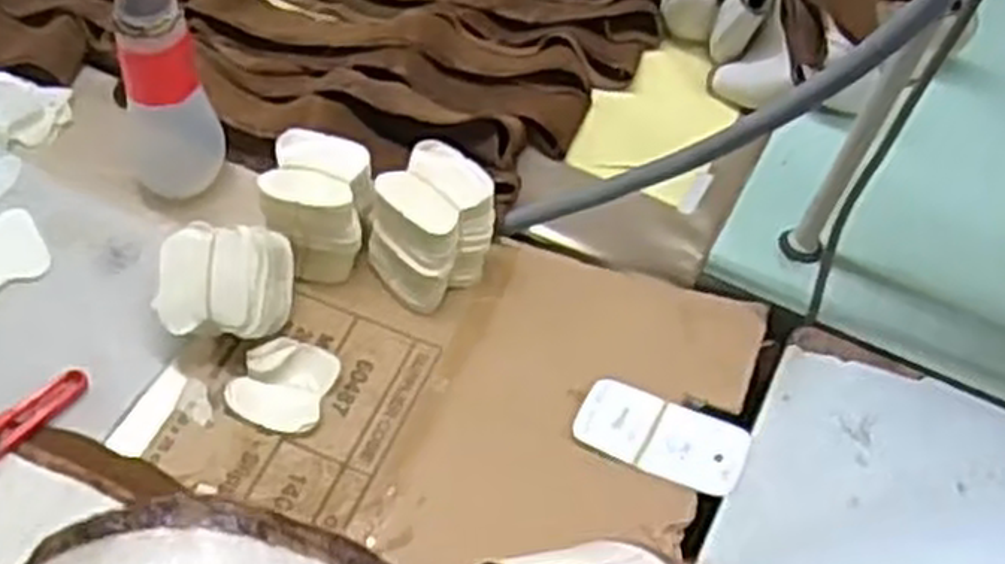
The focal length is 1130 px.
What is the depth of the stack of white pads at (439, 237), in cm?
79.7
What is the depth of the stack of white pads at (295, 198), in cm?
80.5
